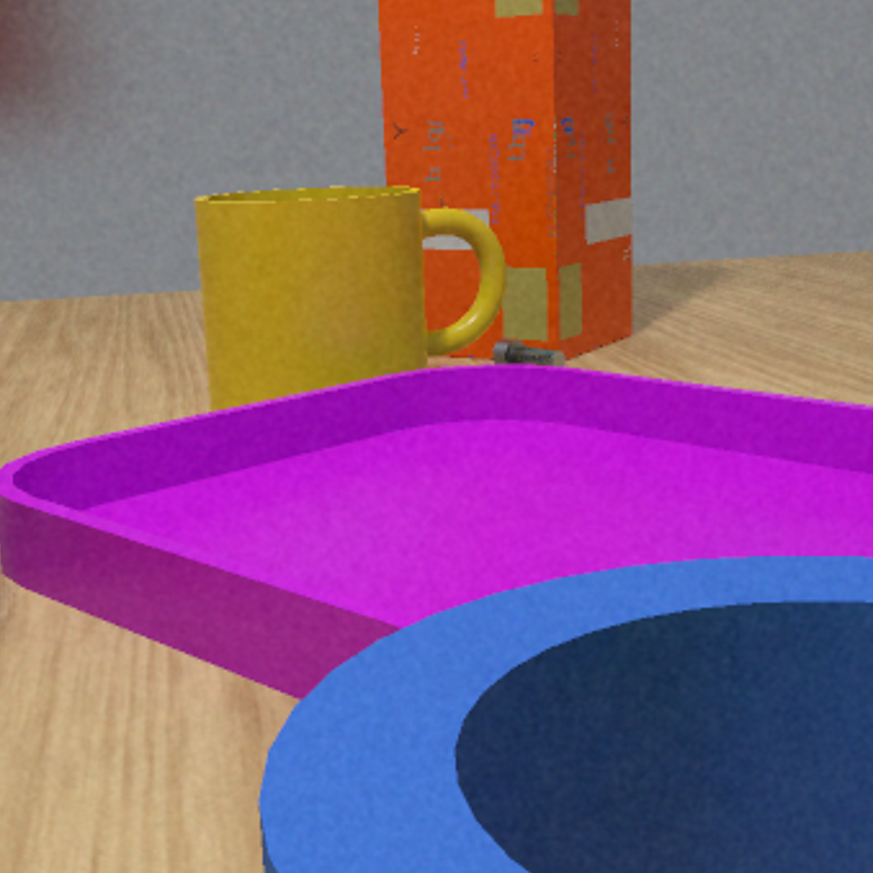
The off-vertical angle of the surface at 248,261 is 0 deg.
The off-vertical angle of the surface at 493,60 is 0 deg.
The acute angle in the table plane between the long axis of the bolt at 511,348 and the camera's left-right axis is 47 deg.
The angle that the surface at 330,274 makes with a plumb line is 0 deg.
